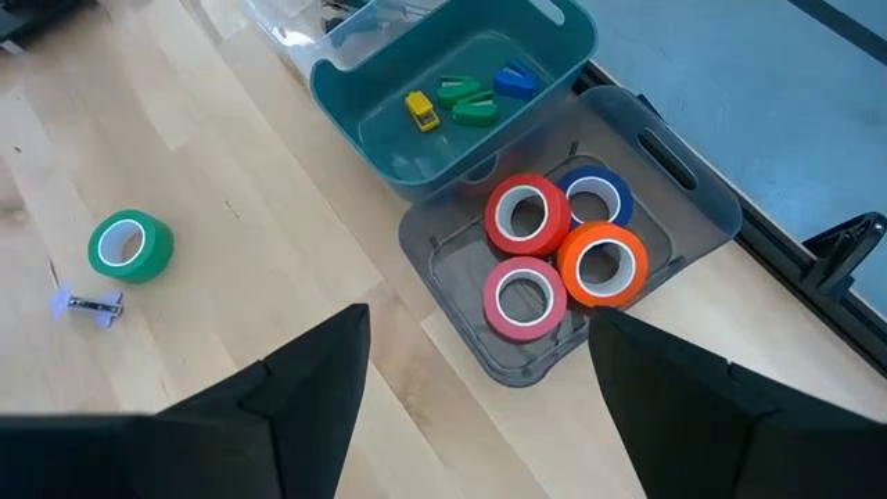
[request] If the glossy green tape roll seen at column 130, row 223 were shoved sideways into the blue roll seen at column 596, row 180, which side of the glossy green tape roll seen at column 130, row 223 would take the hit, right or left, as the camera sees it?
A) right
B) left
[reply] A) right
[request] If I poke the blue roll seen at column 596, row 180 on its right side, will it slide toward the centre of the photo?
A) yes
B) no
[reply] A) yes
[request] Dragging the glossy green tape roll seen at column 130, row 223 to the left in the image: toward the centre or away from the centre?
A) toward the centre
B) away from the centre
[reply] B) away from the centre
